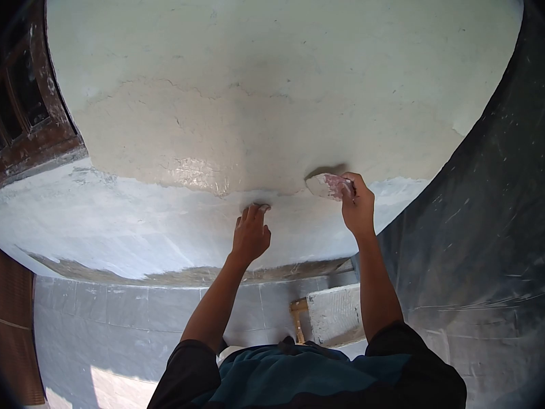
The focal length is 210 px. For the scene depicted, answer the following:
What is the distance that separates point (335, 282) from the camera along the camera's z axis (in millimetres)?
1373

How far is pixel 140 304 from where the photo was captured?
1.146m

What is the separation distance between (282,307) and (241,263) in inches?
39.01

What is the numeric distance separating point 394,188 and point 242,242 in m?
0.445

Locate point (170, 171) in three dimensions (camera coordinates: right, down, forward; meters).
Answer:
(-0.201, -0.067, 0.377)

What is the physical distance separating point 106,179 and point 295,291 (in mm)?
1276

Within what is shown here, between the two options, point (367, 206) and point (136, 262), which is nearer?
point (367, 206)

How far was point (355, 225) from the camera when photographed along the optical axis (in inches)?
14.93

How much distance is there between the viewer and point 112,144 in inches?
11.26

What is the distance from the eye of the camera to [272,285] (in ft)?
4.377

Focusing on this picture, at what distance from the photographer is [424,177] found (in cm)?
50.4

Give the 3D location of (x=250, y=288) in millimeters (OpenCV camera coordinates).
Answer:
(-151, 553, 1303)

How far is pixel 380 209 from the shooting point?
0.633 meters

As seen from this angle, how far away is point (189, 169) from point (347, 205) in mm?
313

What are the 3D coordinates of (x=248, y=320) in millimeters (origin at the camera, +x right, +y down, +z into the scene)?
(-159, 736, 1178)

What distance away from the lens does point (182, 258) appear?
2.548 ft

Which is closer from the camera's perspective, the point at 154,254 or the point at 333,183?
the point at 333,183

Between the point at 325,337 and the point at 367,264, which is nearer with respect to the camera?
the point at 367,264

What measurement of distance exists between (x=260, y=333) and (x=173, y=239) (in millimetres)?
885

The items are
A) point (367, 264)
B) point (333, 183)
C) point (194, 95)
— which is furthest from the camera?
point (333, 183)

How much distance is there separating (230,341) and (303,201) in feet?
3.481

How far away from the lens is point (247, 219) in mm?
495

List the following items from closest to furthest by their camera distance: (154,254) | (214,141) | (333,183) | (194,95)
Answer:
1. (194,95)
2. (214,141)
3. (333,183)
4. (154,254)
